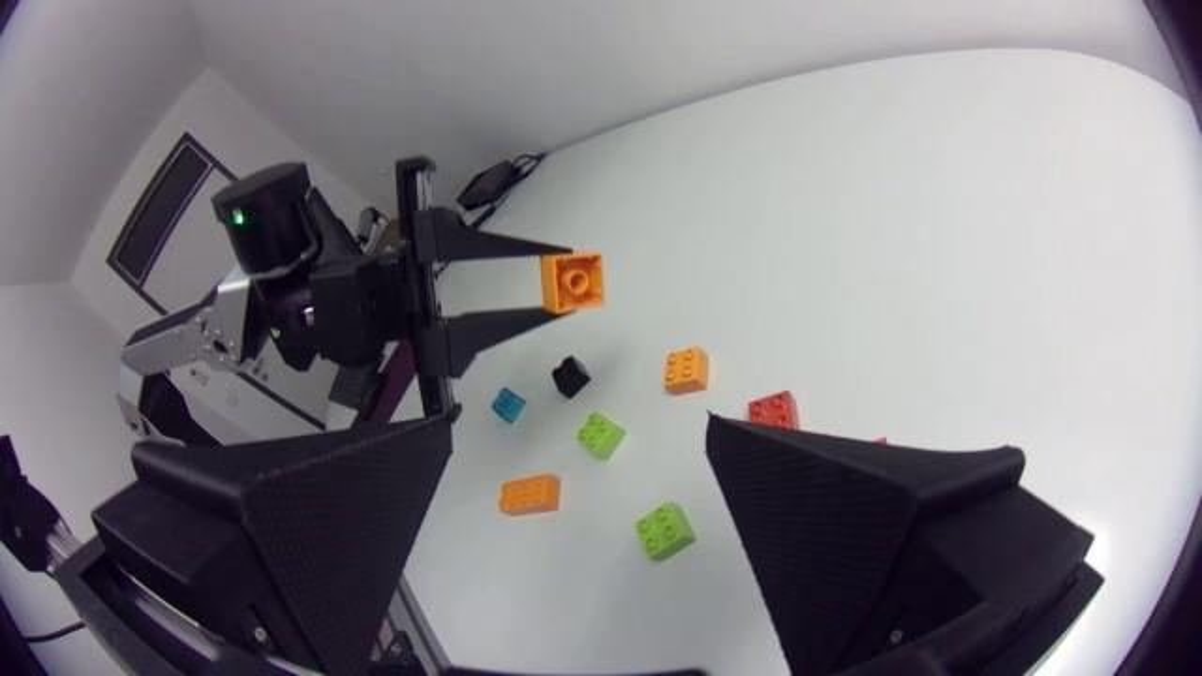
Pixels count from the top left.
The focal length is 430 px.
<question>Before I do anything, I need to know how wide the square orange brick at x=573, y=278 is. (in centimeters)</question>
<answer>Looks like 3.5 cm.</answer>
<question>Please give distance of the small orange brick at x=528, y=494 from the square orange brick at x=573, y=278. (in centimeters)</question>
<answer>I get 22.8 cm.</answer>
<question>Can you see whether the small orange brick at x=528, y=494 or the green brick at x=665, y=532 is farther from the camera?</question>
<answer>The small orange brick is the more distant one.</answer>
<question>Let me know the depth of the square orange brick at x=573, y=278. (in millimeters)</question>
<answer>I'd say 249 mm.</answer>
